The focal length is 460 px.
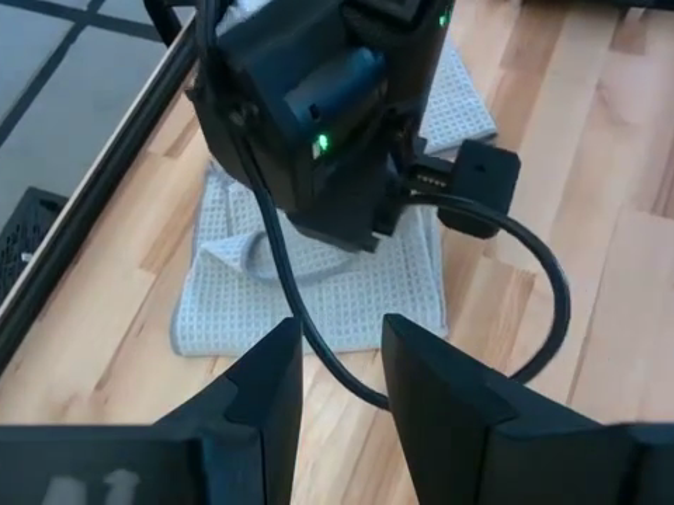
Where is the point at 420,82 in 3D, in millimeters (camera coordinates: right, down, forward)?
(39, -81, 220)

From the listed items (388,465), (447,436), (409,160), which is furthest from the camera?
(388,465)

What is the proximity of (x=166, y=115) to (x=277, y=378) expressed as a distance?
483mm

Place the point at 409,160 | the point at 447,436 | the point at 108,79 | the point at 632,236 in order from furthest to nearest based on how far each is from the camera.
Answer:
the point at 108,79 > the point at 632,236 > the point at 409,160 > the point at 447,436

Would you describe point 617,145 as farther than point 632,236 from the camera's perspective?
Yes

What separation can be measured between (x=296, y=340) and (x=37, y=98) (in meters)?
2.120

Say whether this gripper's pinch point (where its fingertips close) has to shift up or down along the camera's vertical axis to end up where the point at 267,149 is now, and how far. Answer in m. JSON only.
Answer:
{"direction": "up", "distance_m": 0.062}

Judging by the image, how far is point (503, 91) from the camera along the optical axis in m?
0.446

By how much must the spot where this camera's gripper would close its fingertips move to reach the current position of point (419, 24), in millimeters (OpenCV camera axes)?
(32, -112, 76)

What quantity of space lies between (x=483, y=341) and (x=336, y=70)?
25.7 centimetres

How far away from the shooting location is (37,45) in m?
1.844

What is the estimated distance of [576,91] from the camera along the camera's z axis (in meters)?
0.437

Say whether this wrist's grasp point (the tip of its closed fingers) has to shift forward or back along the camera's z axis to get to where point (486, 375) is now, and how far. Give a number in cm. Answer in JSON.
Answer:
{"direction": "back", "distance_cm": 3.4}

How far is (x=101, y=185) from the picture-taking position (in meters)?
0.443

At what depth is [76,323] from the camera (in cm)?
40.5

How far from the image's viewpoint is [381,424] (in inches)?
13.63

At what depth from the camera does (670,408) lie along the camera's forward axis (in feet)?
1.087

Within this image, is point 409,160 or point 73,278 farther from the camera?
point 73,278

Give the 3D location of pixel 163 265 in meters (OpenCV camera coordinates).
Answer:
(-0.165, 0.013, 0.417)

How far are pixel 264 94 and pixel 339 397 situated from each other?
0.261 m

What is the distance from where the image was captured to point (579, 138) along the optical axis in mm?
419

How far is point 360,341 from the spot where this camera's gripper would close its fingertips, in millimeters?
267

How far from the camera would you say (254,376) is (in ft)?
0.237

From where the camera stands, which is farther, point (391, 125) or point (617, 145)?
point (617, 145)

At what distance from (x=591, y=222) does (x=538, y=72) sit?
160 mm

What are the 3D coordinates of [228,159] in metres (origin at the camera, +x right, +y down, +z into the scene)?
(-0.051, -0.044, 0.210)

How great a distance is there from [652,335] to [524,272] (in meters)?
0.096
